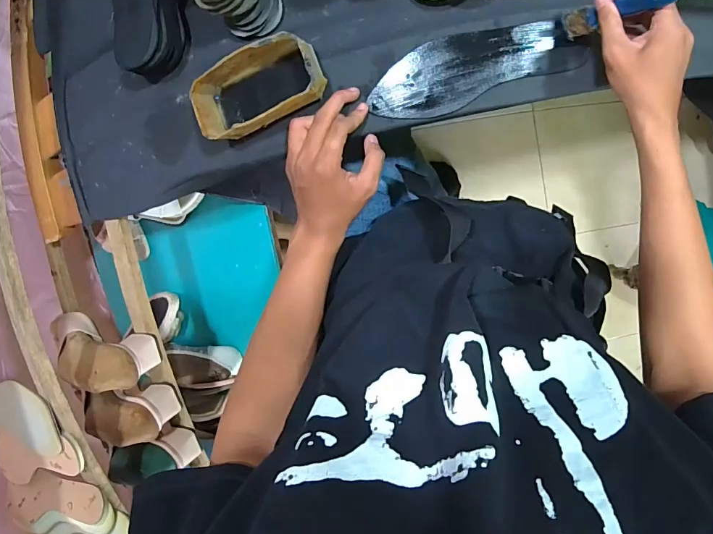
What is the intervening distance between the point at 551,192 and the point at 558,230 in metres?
0.857

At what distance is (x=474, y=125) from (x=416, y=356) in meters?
1.041

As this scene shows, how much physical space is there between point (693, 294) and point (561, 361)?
14.8 cm

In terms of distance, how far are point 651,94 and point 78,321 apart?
2.551 feet

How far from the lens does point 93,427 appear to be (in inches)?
21.25

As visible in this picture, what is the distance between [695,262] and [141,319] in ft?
2.230

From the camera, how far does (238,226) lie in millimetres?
790

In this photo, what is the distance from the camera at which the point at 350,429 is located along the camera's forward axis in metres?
0.271

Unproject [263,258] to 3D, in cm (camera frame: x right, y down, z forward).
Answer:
(-17.0, -1.5, 79.9)

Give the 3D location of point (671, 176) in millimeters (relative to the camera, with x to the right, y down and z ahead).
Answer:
(260, -78, 301)

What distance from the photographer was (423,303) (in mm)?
351

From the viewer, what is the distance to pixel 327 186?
440 mm

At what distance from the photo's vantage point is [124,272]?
581 millimetres

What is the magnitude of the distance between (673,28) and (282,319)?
1.466ft

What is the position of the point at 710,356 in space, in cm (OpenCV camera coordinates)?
(29.3, 8.0, 28.4)

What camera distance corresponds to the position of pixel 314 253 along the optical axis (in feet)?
1.545

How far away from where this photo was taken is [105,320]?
939 mm

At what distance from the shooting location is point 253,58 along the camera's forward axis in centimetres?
41.6
